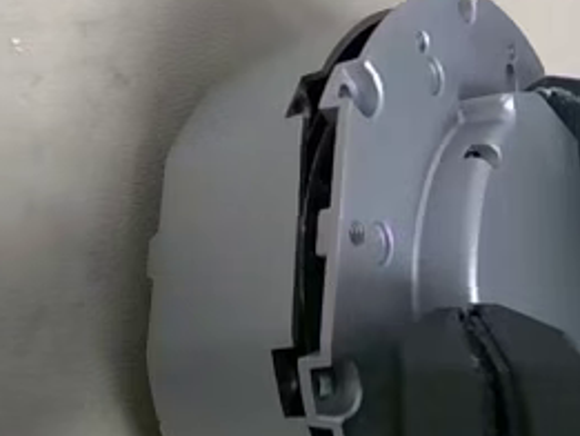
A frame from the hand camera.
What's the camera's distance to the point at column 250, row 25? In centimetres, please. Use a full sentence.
The point at column 250, row 25 appears at a camera distance of 16.3cm.
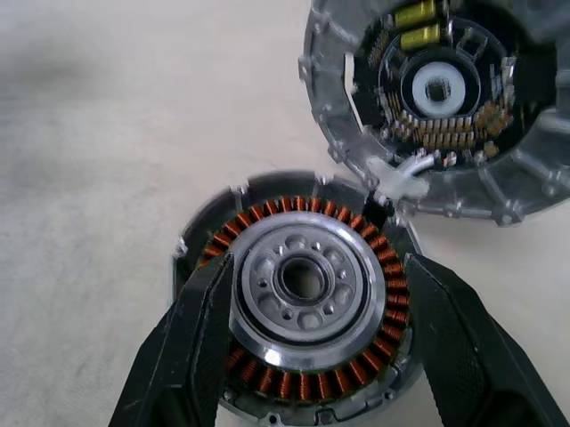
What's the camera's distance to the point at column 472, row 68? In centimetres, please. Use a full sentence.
The point at column 472, row 68 appears at a camera distance of 9.6cm.
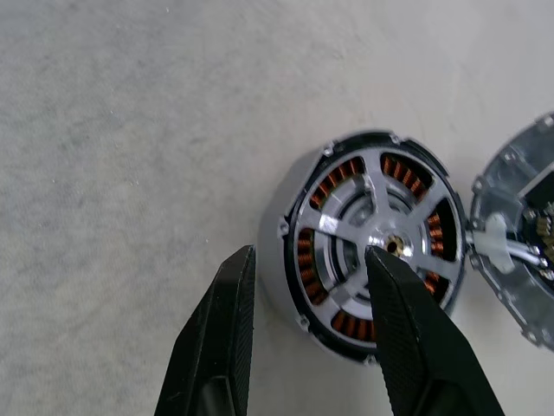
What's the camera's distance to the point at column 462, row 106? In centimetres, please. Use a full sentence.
The point at column 462, row 106 appears at a camera distance of 20.6cm.
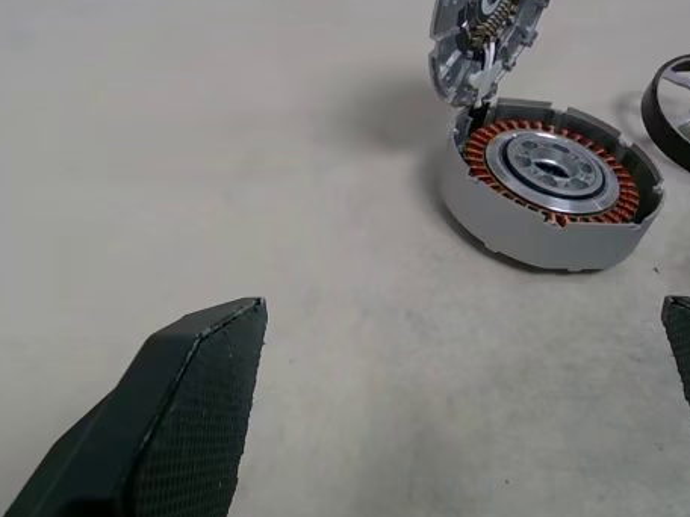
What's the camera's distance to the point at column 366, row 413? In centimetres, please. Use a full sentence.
The point at column 366, row 413 appears at a camera distance of 14.5cm.
